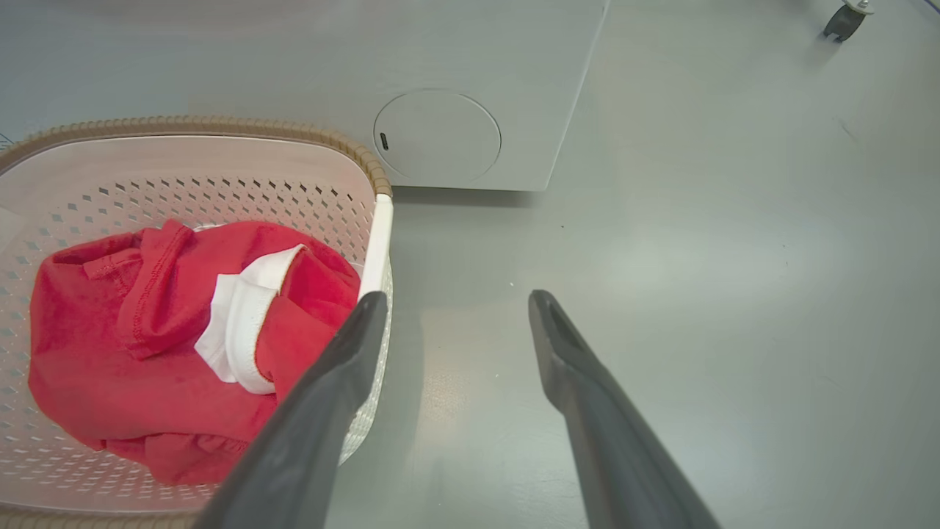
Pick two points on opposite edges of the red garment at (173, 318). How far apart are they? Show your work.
Actual span ~ 18.8 cm
Opposite edges: (85, 444), (242, 222)
Apparent span = sqrt((242 - 85)**2 + (444 - 222)**2) = 272 px
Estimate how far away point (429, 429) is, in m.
0.293
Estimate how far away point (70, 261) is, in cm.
26.0
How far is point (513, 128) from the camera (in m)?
0.316
